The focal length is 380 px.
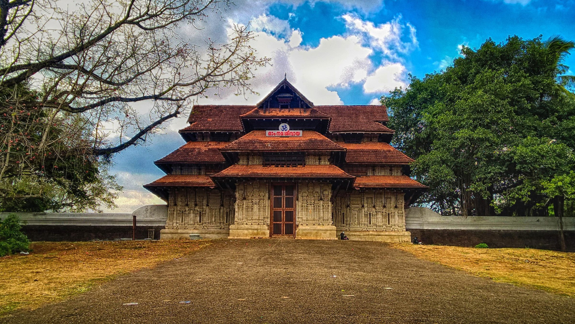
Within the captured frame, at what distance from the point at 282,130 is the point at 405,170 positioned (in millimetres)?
9945

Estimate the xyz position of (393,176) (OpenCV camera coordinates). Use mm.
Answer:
(6462, 870, 22875)

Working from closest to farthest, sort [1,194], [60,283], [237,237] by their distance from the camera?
1. [60,283]
2. [1,194]
3. [237,237]

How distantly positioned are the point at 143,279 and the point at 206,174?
14450 millimetres

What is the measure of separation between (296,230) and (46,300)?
13.4m

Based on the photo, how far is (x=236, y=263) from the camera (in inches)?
440

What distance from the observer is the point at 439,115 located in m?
24.9

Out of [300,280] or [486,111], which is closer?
[300,280]

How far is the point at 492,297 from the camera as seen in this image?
24.8 ft

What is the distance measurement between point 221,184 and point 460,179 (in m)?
16.1

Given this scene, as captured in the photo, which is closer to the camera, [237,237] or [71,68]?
[71,68]

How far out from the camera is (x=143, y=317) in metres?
5.74

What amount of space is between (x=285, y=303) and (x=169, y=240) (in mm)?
13847

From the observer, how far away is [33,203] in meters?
24.5

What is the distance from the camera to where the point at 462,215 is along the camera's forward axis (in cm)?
2416

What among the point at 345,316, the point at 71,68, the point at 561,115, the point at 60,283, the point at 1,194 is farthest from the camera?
the point at 561,115

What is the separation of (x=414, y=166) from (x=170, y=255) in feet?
55.1

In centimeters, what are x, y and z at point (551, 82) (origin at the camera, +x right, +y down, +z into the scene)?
(1574, -474, 2248)

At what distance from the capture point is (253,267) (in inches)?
412

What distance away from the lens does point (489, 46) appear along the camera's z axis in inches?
976

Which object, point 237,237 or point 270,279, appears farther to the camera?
point 237,237

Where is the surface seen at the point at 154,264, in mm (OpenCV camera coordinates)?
(-3939, 3027, 11125)

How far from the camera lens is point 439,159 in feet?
74.9
